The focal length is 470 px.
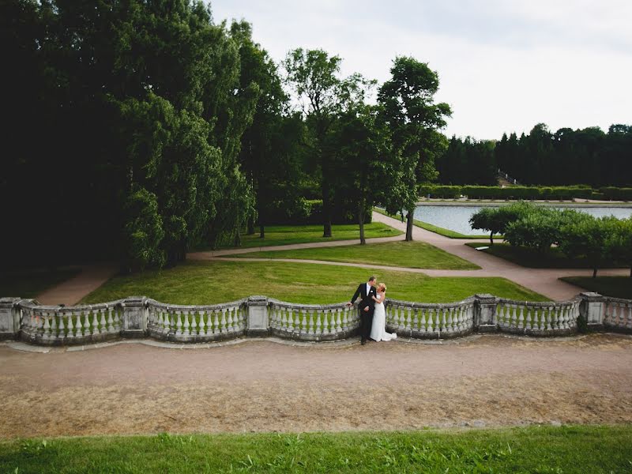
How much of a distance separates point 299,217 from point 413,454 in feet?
144

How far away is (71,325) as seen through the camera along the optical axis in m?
13.4

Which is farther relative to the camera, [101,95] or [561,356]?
[101,95]

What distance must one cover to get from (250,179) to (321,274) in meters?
13.1

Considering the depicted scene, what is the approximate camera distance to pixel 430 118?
36.3 meters

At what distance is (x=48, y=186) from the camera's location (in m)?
21.5

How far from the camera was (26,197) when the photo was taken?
70.3 ft

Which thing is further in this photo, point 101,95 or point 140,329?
point 101,95

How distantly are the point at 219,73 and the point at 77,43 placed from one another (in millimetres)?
6855

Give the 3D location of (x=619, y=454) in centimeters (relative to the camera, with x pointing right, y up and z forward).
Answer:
(470, -337, 715)

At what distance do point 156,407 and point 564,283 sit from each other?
2225 cm

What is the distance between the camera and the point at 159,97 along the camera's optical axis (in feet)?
67.5

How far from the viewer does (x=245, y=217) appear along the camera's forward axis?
1052 inches

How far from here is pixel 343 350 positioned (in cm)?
1305

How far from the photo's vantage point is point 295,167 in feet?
119

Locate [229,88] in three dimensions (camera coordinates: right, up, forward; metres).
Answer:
(-4.88, 8.38, 26.49)

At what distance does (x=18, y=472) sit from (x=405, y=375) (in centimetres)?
794

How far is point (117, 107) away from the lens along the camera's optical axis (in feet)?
67.2

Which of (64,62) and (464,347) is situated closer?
(464,347)

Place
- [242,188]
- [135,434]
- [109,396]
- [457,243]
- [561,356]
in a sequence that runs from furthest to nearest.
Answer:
[457,243]
[242,188]
[561,356]
[109,396]
[135,434]

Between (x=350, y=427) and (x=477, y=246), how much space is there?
31142 millimetres

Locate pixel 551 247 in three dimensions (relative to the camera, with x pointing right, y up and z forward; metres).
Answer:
(17.64, -0.79, 34.64)

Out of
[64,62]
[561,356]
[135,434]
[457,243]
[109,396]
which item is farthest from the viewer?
[457,243]
